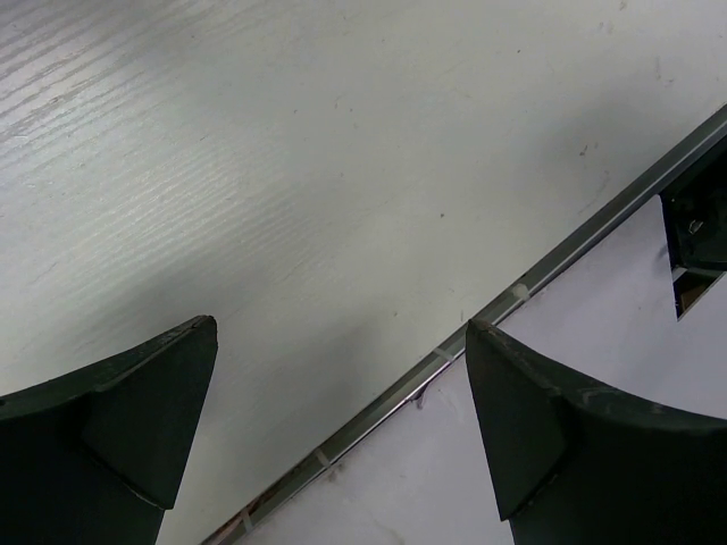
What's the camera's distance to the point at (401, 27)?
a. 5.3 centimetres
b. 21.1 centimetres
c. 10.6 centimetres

b

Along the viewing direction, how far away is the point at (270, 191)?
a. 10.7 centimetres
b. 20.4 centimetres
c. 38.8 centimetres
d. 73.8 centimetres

b

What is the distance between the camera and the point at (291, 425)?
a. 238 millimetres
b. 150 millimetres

a

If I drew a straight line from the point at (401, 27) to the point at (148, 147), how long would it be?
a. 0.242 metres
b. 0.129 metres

b

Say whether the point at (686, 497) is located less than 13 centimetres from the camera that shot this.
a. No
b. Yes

b

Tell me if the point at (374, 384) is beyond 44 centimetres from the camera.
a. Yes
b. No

b

